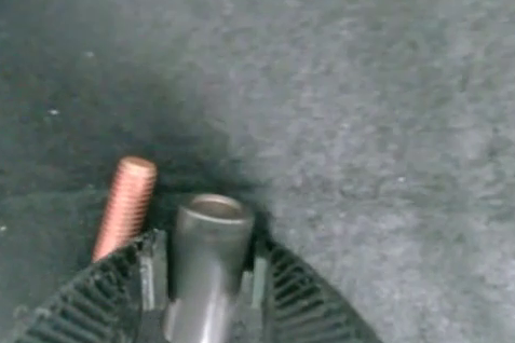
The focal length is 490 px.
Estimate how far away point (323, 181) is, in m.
0.132
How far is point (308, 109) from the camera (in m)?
0.126
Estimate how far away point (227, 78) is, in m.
0.127
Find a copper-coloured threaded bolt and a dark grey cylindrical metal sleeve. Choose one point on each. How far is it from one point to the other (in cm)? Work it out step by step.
Copper-coloured threaded bolt: at (136, 174), depth ≈ 13.4 cm
Dark grey cylindrical metal sleeve: at (211, 238), depth ≈ 12.0 cm
Gap across the image ≈ 2.6 cm
Depth gap = 13.4 − 12.0 = 1.4 cm
Straight-line distance = √(gap across the image² + depth gap²) = √(2.6² + 1.4²) = 3.0 cm
